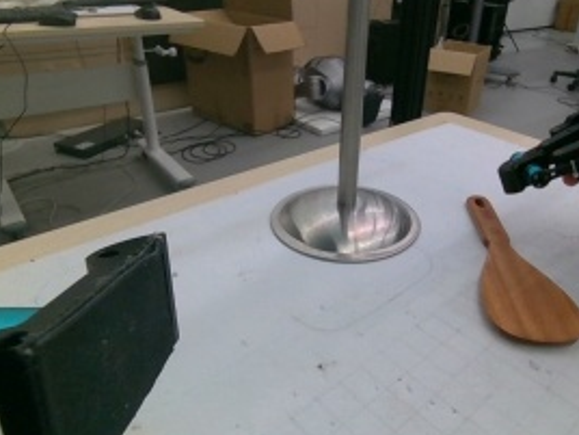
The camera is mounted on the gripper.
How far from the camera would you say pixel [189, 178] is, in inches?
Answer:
Around 75.4 in.
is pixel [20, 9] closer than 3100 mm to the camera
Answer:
Yes
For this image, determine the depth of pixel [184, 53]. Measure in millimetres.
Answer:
I'd say 2593 mm.
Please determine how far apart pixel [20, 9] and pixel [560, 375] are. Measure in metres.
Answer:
About 1.713 m.
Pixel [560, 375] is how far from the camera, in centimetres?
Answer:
Close to 29.3 cm.
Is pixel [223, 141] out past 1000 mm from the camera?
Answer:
Yes
